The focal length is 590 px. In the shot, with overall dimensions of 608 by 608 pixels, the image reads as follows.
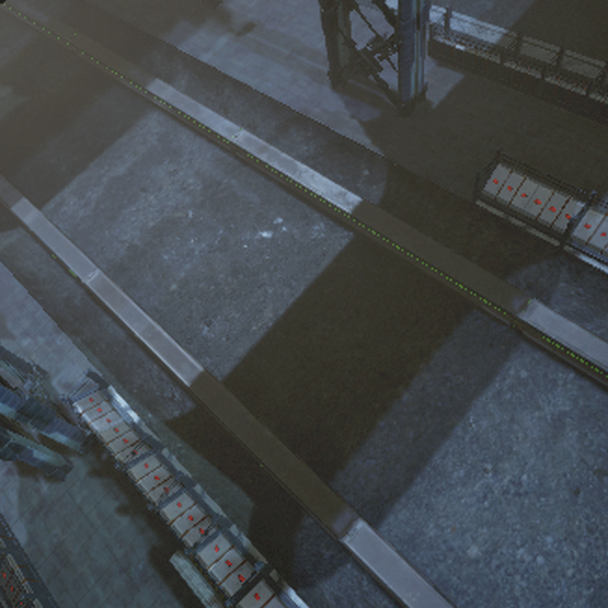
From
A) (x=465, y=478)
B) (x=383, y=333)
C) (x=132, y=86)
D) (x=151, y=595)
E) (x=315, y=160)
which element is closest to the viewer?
(x=151, y=595)

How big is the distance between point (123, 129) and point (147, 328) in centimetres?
877

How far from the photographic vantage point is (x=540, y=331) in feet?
50.7

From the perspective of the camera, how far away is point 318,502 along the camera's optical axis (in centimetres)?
1443

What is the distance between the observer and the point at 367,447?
50.9 feet

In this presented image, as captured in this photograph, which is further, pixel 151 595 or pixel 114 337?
pixel 114 337

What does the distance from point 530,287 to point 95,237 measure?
42.7 feet

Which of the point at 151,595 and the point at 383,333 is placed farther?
the point at 383,333

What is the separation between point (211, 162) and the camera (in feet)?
64.9

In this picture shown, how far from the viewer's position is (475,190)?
16.1 metres

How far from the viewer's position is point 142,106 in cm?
2138

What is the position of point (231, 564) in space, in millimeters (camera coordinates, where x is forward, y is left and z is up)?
(13271, 1641, -5304)

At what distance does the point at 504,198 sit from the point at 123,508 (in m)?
12.2

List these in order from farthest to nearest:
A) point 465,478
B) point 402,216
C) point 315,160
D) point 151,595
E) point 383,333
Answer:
point 315,160 > point 402,216 > point 383,333 > point 465,478 > point 151,595

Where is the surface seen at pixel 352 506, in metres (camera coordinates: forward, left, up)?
(15.03, -0.95, -4.54)

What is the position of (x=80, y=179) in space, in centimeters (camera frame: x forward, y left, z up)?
(2028, 815, 453)

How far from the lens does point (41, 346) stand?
53.9 ft

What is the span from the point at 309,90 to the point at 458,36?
4664 mm

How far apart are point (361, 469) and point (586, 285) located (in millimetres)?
7017

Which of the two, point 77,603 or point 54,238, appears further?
point 54,238

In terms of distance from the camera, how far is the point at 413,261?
675 inches

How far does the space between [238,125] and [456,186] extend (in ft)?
23.8

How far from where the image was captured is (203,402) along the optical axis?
15.6 m
